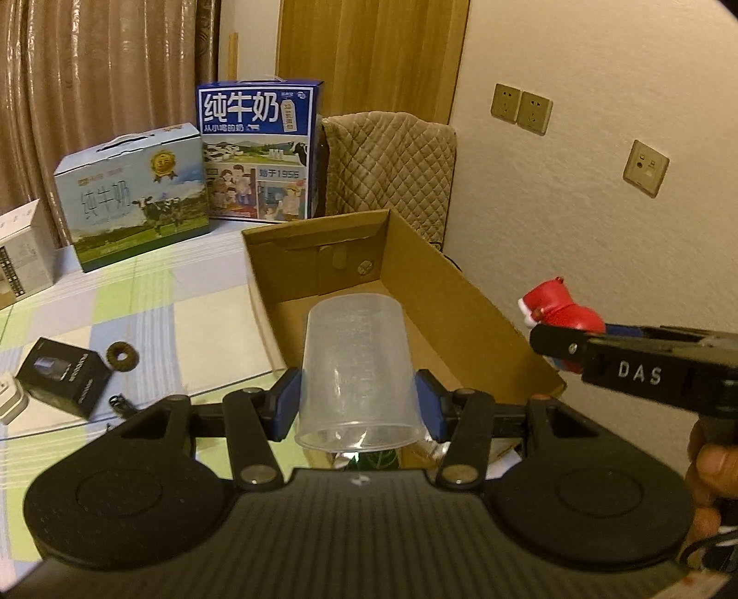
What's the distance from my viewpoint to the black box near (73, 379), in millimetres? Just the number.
290
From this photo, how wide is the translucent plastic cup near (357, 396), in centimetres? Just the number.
4.6
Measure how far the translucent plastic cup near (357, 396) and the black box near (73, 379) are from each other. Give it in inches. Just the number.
14.9
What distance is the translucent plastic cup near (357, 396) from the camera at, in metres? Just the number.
0.130
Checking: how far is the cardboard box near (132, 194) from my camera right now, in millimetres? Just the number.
476
